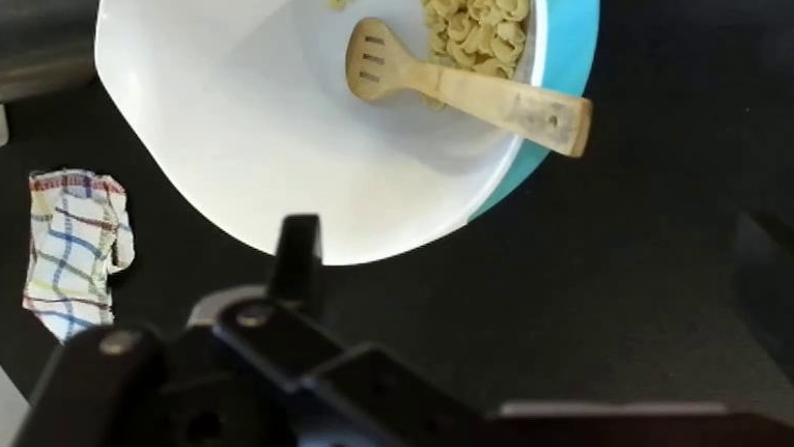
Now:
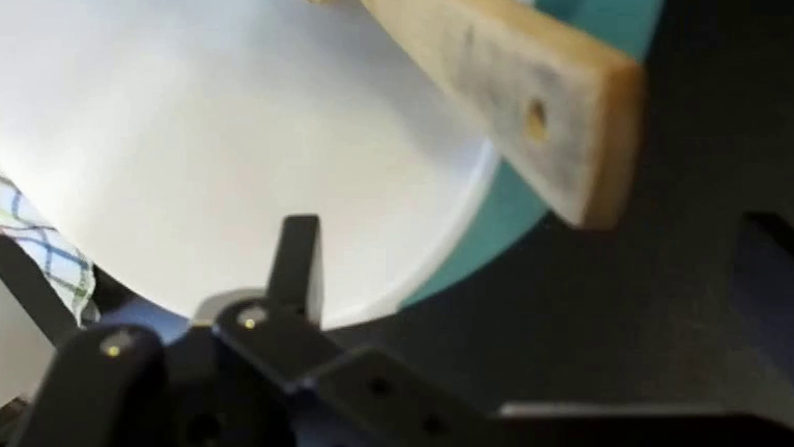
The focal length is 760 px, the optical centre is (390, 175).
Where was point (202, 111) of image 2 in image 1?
[294, 162]
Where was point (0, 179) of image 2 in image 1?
[42, 256]
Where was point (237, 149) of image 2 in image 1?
[323, 182]
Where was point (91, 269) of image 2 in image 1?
hidden
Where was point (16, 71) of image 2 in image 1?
[183, 130]
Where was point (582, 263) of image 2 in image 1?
[531, 264]
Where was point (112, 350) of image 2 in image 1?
on the gripper
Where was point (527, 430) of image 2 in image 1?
on the gripper
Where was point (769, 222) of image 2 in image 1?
on the gripper
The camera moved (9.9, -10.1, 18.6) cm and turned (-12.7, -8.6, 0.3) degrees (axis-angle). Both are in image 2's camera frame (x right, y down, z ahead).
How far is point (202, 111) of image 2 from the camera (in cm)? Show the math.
In image 1: (294, 162)
Lens distortion: small
With the camera's turn undone = (294, 162) rotated by (12.7, 8.6, -0.3) degrees = (407, -9)
Disparity in x = 407 - 202 = 205 px
Pixels from centre = 407 - 390 = 17 px
Depth = (focal length × move right - pixels from centre × move ahead) / disparity = (760 × 9.9 - 17 × 18.6) / 205 = (7524 - 316.2) / 205 = 7207.8 / 205 = 35.2 cm
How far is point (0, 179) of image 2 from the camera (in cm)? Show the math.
In image 1: (42, 256)
Lens distortion: small
With the camera's turn undone = (42, 256) rotated by (12.7, 8.6, -0.3) degrees = (172, 88)
Disparity in x = 172 - 0 = 172 px
Pixels from centre = 172 - 390 = -218 px
Depth = (focal length × move right - pixels from centre × move ahead) / disparity = (760 × 9.9 - (-218) × 18.6) / 172 = (7524 - (-4054.8)) / 172 = 11578.8 / 172 = 67.3 cm
